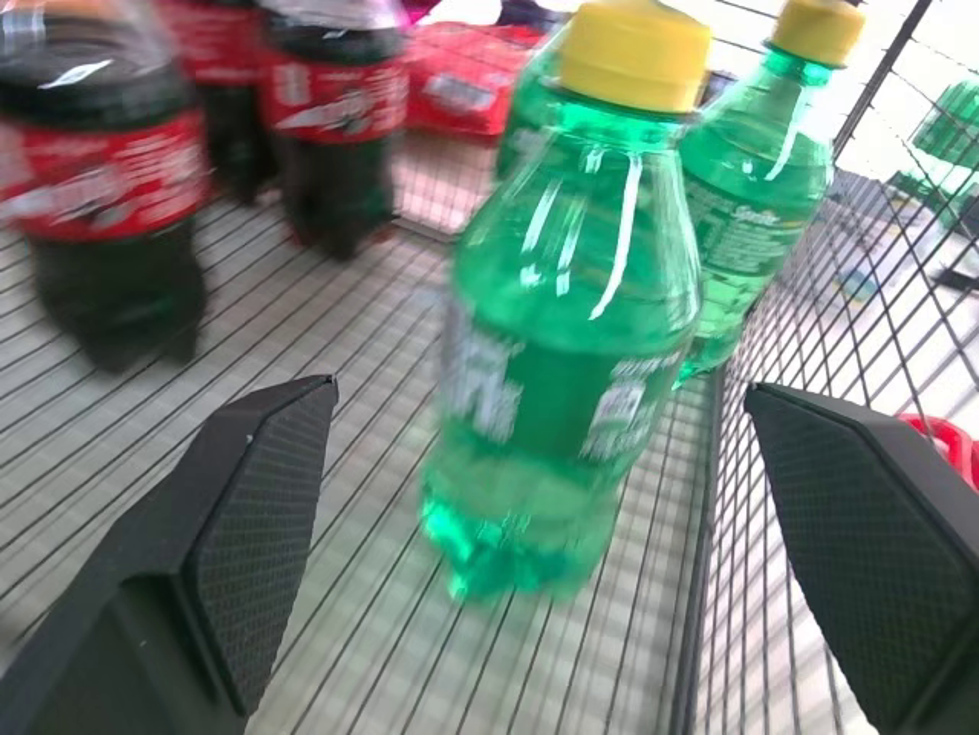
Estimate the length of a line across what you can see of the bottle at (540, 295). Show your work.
Real span ≈ 5.7 cm
Endpoints: (451, 283), (696, 317)
Span in the image = √((696 - 451)² + (317 - 283)²) = 247 px
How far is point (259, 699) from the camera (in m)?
0.07
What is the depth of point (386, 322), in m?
0.30
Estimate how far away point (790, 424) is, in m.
0.09
